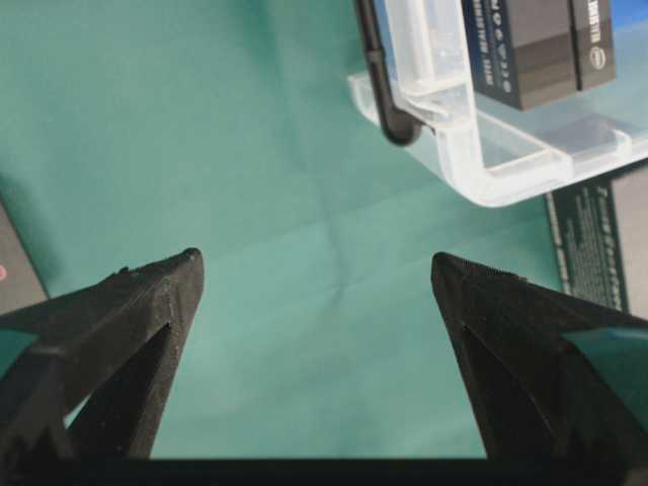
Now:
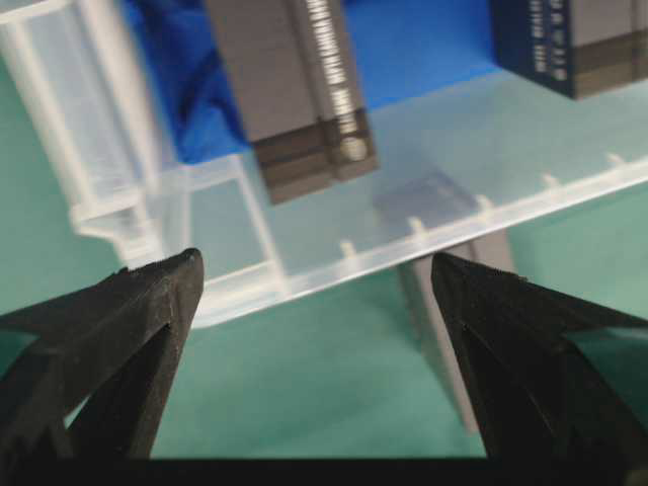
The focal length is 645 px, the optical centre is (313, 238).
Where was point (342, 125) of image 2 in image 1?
[591, 34]
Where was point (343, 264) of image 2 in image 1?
[619, 150]
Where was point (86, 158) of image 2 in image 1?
[437, 34]
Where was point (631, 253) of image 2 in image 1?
out of view
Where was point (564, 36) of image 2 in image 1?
out of view
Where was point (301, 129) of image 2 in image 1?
[556, 37]
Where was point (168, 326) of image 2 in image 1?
on the gripper
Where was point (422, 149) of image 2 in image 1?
[628, 70]
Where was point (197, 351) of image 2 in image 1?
[362, 288]
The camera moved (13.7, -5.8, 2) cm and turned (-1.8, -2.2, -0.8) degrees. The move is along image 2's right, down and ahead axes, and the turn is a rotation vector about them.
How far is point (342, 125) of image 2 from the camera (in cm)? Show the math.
Match in image 1: (591, 34)
Lens distortion: small
With the camera's turn undone = (591, 34) rotated by (1.8, 2.2, 0.8) degrees = (627, 12)
Parallax in x = 627 − 342 = 285 px
Pixels from centre = 627 − 313 = 314 px
Depth = (focal length × move right − pixels from centre × move ahead) ÷ parallax = (645 × 13.7 − 314 × 2) ÷ 285 = (8836.5 − 628) ÷ 285 = 8208.5 ÷ 285 = 28.8 cm
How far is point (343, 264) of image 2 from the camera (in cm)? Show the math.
Match in image 1: (619, 150)
Lens distortion: small
With the camera's turn undone = (619, 150) rotated by (1.8, 2.2, 0.8) degrees = (653, 132)
Parallax in x = 653 − 343 = 310 px
Pixels from centre = 653 − 313 = 340 px
Depth = (focal length × move right − pixels from centre × move ahead) ÷ parallax = (645 × 13.7 − 340 × 2) ÷ 310 = (8836.5 − 680) ÷ 310 = 8156.5 ÷ 310 = 26.3 cm
